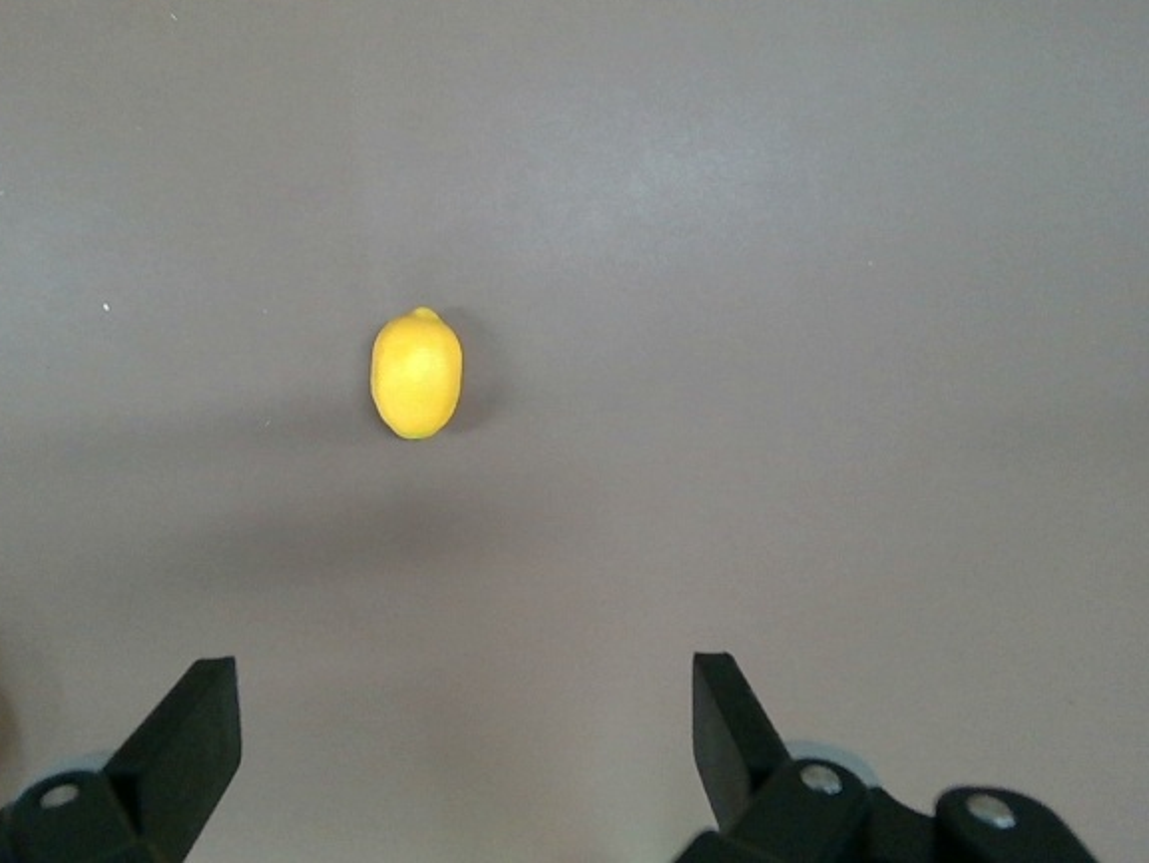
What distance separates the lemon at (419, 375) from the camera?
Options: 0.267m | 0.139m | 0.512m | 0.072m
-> 0.512m
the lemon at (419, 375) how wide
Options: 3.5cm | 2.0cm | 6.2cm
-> 6.2cm
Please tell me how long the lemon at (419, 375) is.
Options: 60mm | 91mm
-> 91mm
